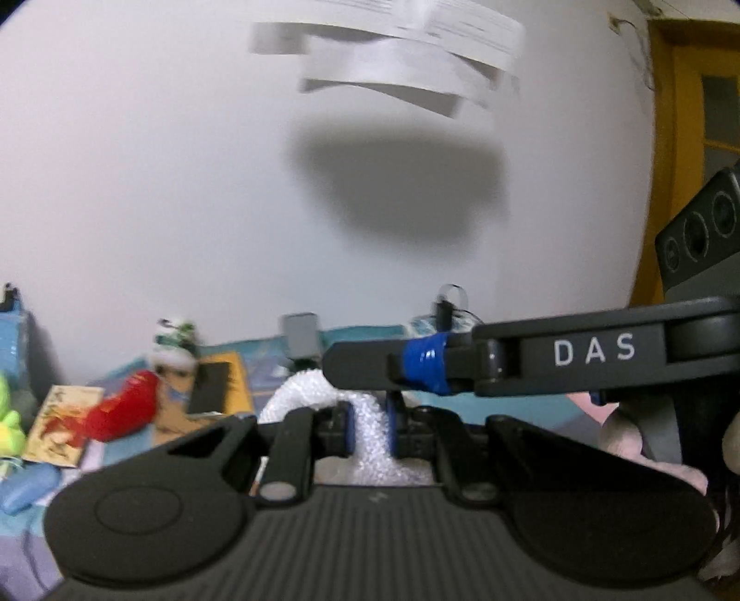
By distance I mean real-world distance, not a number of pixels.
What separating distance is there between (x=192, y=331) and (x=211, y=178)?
29.6 cm

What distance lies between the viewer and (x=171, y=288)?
573mm

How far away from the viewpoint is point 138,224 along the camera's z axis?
0.503 m

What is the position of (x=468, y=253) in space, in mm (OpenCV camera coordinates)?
(213, -125, 791)

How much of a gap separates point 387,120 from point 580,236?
0.707 metres

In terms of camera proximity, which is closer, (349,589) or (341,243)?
(349,589)

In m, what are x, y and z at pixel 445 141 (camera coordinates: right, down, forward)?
(0.139, -0.346, 0.655)

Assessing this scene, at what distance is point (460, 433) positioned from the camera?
8.4cm

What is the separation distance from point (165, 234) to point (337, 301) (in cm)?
37.6

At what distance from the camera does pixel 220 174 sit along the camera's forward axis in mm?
531

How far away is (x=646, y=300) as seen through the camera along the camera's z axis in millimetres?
1194

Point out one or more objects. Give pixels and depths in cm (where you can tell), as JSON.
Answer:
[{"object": "pink plush", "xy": [625, 436]}, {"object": "book", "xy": [61, 426]}, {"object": "red plush", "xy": [125, 412], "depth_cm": 42.4}, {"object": "white fluffy towel", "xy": [370, 444]}]

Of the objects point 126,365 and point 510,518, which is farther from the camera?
point 126,365

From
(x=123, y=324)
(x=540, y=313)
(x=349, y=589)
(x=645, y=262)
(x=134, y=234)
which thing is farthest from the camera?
(x=645, y=262)

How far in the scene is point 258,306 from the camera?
0.659m

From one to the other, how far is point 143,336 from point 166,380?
11.2 centimetres

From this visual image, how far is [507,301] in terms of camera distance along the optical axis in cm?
90.3

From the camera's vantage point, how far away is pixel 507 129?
69.1 centimetres
